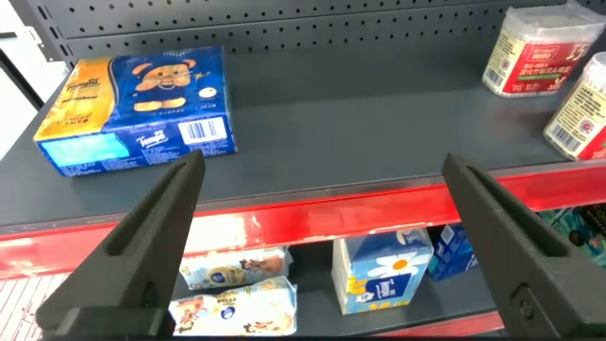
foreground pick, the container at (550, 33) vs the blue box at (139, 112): the blue box
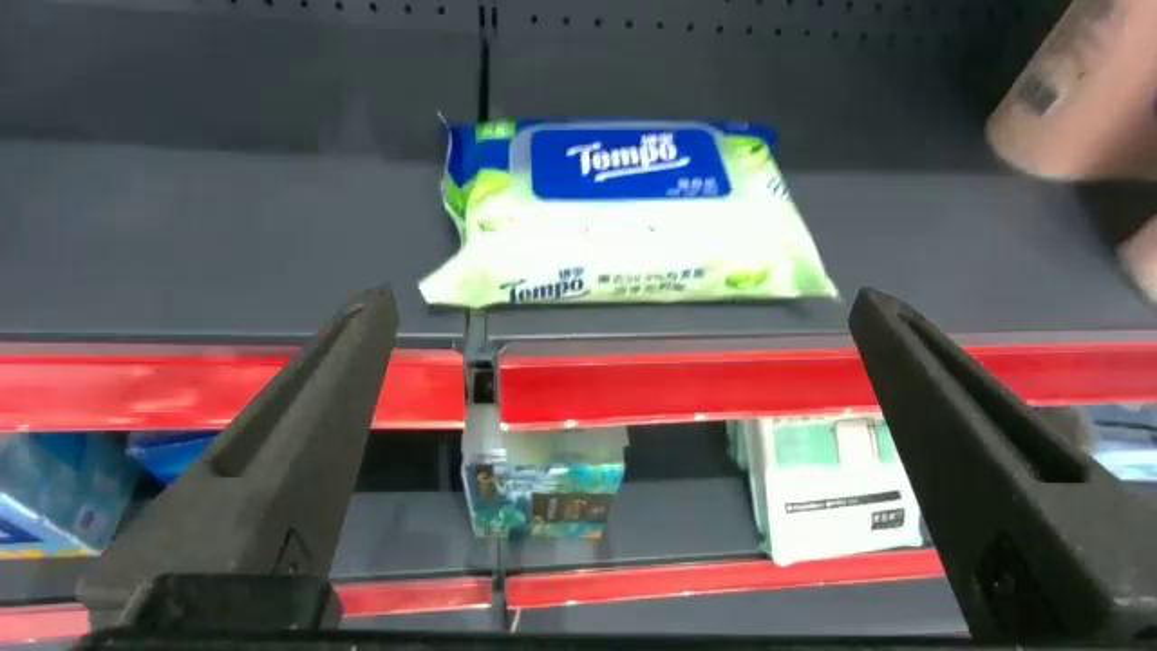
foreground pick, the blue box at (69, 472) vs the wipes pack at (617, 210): the wipes pack
